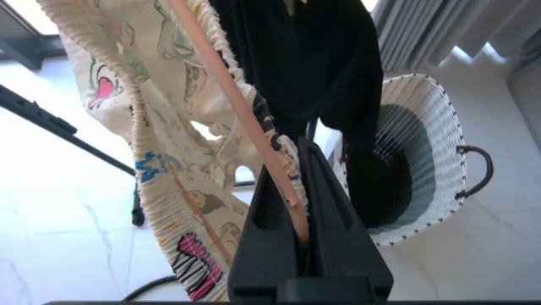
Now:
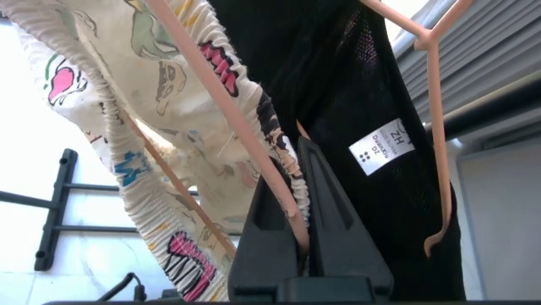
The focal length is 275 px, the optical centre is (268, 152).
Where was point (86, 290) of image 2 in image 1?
hidden
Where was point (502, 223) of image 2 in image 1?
out of view
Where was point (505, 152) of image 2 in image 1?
out of view
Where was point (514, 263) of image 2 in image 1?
out of view
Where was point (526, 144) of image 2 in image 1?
out of view
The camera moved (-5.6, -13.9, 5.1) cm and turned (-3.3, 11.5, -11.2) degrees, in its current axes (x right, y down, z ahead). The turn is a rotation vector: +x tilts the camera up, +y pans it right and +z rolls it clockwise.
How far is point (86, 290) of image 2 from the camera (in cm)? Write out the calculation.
Match in image 1: hidden, so can't triangulate
Estimated depth ≈ 85.7 cm
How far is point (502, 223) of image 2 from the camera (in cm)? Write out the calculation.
Match in image 1: out of view, so can't triangulate
Estimated depth ≈ 109.4 cm
